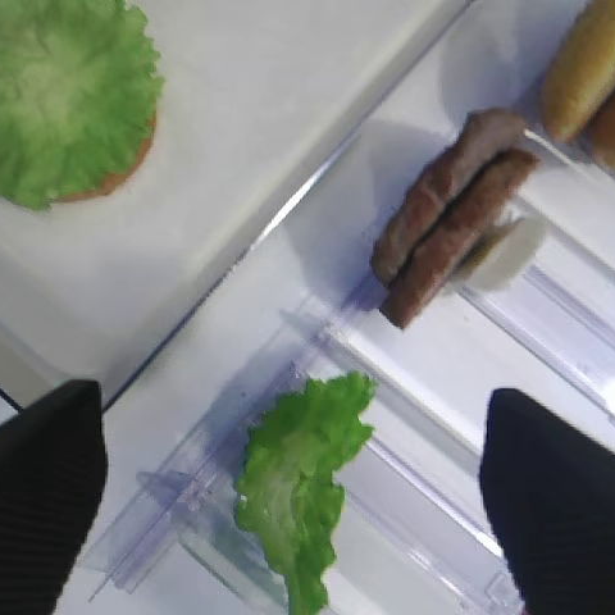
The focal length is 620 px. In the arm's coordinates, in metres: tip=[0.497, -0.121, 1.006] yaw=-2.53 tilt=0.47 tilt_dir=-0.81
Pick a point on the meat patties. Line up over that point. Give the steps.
Meat patties: at (451, 215)
Going straight down, the gripper lands at: (327, 372)
Gap right in the picture ≈ 0.047 m
Gap up in the picture ≈ 0.061 m
Picture right, in the arm's axes = (cos(yaw), sin(yaw)) = (cos(-2.53), sin(-2.53)) = (-0.819, -0.574)
Picture up, in the arm's axes = (-sin(yaw), cos(yaw)) = (0.574, -0.819)
Move = gap right * picture right + gap up * picture up = 0.047 * (-0.819, -0.574) + 0.061 * (0.574, -0.819) = (-0.003, -0.077) m
Target = tip + move = (0.497, -0.121) + (-0.003, -0.077) = (0.494, -0.198) m
Distance to move = sqrt((-0.003)^2 + (-0.077)^2) = 0.077 m
Lined up to begin with (within 0.02 m)? 0.077 >= 0.02, so no
